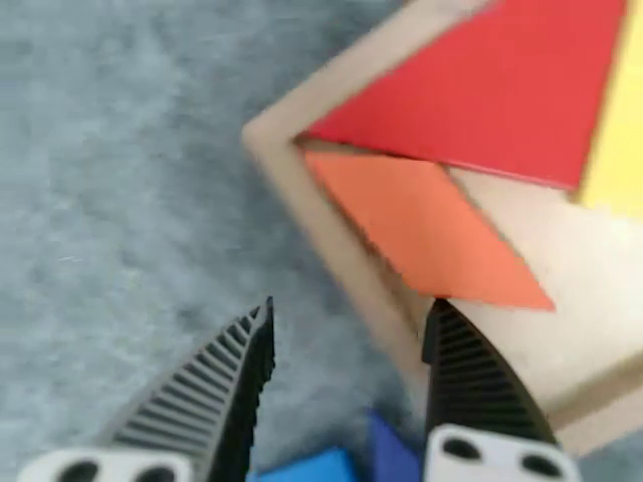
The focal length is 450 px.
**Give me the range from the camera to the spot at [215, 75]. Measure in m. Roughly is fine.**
0.12

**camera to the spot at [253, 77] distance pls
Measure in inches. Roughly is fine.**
5

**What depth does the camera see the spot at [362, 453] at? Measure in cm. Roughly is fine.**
13

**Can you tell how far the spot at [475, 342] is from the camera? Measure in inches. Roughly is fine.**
4

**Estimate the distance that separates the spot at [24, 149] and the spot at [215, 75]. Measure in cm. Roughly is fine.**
6

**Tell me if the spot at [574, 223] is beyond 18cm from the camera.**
no

